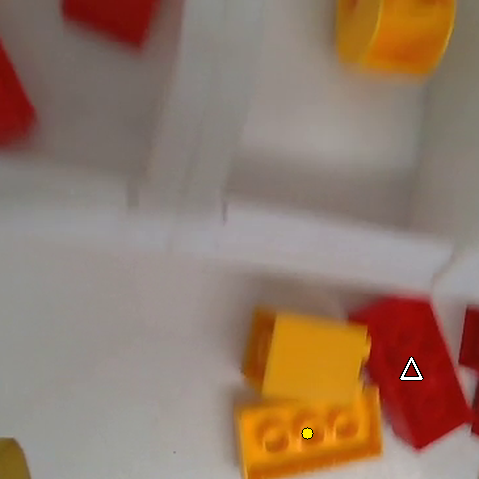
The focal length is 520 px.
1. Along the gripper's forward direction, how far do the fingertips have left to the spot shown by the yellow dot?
Close to 10.2 centimeters.
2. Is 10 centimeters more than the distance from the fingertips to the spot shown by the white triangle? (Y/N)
N
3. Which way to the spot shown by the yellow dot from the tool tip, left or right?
Going by the photo, right.
